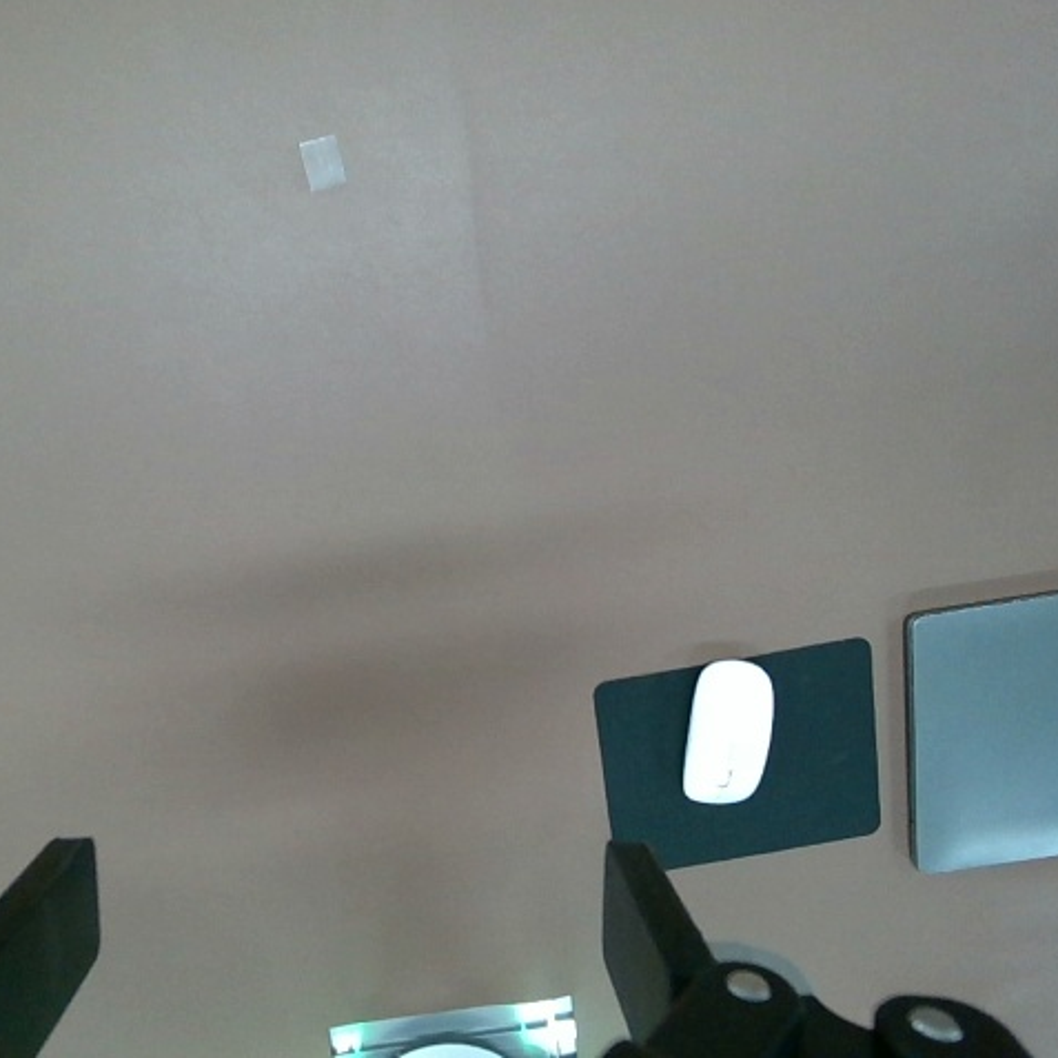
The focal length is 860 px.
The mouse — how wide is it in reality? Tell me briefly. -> The mouse is approximately 2.4 in in width.
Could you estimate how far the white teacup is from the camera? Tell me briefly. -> I can't see the white teacup here.
